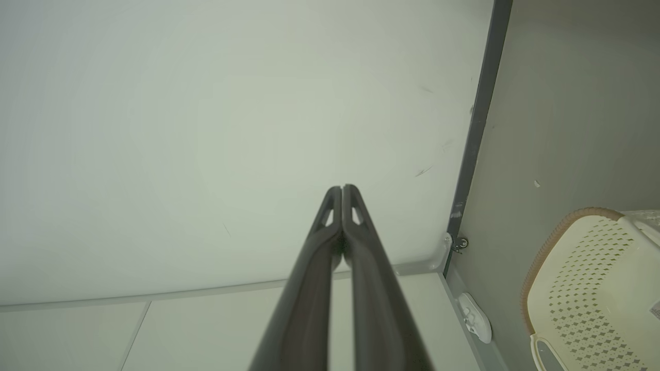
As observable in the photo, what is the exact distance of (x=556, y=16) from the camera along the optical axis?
1.369 feet

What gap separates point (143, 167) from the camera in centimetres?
66.7

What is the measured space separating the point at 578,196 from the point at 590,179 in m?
0.038

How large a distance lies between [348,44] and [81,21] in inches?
20.73

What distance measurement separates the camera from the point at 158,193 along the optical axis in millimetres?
722

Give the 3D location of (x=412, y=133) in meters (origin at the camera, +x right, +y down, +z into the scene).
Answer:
(0.240, -0.150, 0.744)

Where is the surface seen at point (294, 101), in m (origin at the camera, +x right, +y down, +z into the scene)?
(-0.086, -0.207, 0.641)

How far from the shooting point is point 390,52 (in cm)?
60.1

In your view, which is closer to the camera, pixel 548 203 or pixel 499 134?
pixel 548 203

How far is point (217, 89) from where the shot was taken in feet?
1.946

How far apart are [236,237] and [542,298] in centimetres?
80.6

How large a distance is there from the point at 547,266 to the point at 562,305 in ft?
0.240

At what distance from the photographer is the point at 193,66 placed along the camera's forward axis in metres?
0.554

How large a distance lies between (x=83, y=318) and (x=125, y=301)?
133 millimetres

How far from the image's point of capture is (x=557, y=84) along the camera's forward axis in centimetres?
44.0

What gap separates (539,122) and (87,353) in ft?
4.470

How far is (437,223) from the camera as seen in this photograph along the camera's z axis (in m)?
0.972

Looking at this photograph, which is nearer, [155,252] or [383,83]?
[383,83]

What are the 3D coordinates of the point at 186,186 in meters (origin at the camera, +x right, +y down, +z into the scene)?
(-0.403, 0.005, 0.728)

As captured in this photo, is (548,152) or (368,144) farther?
(368,144)

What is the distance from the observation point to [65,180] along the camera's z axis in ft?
2.118
